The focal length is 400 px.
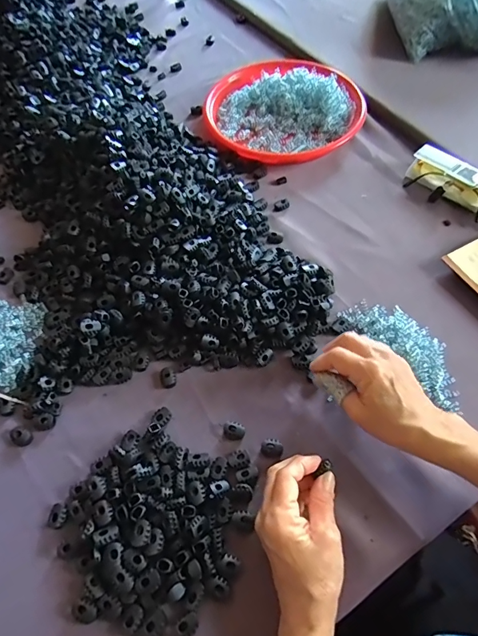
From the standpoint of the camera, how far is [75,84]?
27.88 inches

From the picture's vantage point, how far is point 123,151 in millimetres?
521

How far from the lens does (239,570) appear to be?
35.3 cm

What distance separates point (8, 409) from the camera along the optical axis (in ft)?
1.450

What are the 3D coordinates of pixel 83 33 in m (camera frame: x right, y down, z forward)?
(-0.304, -0.557, 0.789)

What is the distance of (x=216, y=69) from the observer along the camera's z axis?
0.770 m

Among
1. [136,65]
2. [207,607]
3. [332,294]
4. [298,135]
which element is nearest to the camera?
[207,607]

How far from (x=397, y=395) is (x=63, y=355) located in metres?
0.351

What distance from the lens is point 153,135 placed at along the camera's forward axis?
60.5 centimetres

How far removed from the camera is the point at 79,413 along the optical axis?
440 mm

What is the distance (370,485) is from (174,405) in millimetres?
212

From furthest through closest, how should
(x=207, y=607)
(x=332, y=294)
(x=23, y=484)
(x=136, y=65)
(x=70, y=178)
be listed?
(x=136, y=65) → (x=70, y=178) → (x=332, y=294) → (x=23, y=484) → (x=207, y=607)

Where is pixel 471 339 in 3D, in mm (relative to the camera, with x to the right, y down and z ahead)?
(270, 25, 468)

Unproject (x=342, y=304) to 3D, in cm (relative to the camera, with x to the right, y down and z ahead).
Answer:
(12.7, -1.7, 49.3)

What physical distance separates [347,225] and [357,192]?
64 millimetres

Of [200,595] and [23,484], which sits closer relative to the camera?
[200,595]

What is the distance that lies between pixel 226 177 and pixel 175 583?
0.502 meters

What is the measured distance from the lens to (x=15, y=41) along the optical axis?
2.388 feet

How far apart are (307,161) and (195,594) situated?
572 mm

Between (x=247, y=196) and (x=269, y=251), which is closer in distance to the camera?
(x=269, y=251)

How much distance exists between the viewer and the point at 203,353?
1.494ft

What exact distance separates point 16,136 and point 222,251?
1.380 feet

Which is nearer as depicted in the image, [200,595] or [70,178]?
[200,595]
